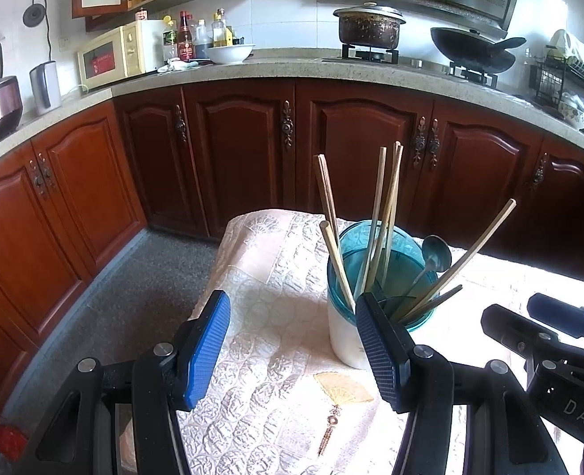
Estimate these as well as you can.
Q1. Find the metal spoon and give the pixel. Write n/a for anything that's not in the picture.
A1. column 435, row 249

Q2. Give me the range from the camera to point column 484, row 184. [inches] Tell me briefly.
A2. The estimated depth of point column 484, row 184 from the camera is 27.5 inches.

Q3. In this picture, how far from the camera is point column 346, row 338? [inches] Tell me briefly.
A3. The distance between the lens and point column 346, row 338 is 10.3 inches.

